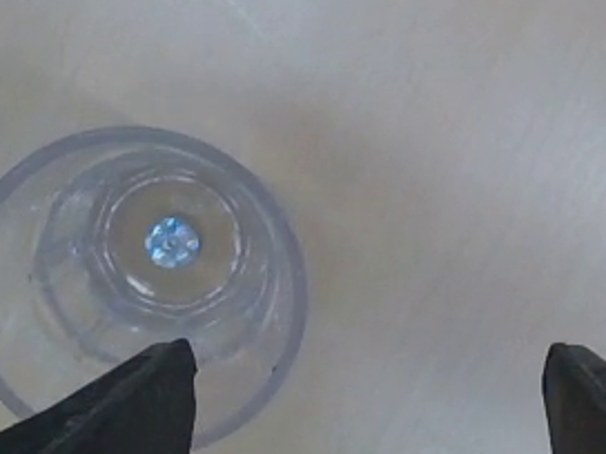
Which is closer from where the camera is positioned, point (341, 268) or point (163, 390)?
point (163, 390)

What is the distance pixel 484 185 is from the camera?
236 millimetres

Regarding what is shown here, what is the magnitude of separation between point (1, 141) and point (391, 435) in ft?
0.425

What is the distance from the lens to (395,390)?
24.3cm

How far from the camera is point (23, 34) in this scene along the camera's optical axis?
227 millimetres

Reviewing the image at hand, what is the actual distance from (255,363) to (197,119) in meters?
0.067

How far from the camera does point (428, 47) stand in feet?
0.755

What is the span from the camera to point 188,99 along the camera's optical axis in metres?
0.230

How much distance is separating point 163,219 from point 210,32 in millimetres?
50

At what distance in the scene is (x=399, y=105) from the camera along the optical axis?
232mm

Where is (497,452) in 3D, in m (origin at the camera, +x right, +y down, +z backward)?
(0.057, 0.066, -0.246)

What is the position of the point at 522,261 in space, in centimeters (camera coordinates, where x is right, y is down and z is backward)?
(6.2, 1.0, -23.9)

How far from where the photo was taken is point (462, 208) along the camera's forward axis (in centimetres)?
23.6

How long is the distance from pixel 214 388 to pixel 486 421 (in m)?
0.078

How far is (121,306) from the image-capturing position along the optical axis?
23.7 cm
